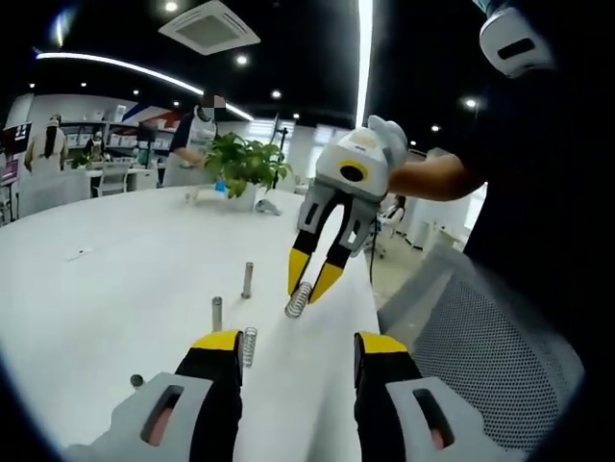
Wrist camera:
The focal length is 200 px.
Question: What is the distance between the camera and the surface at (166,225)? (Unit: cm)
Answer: The depth is 49.3 cm.

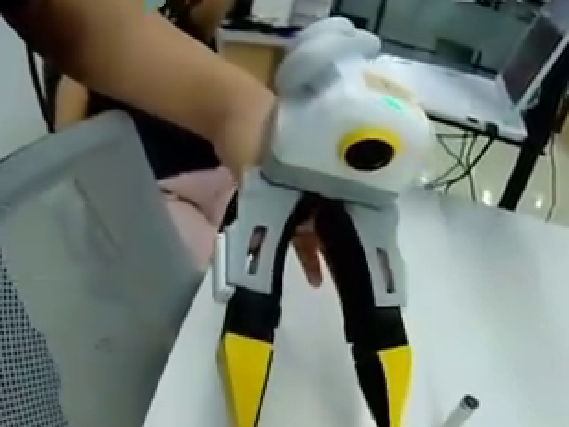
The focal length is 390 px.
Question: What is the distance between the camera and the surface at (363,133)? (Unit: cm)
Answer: The depth is 16.3 cm.

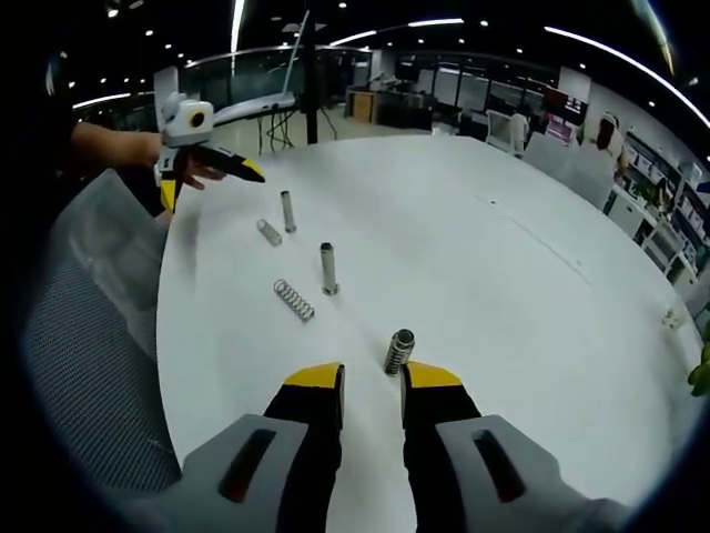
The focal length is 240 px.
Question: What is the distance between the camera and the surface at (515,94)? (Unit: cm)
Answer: The depth is 319.7 cm.

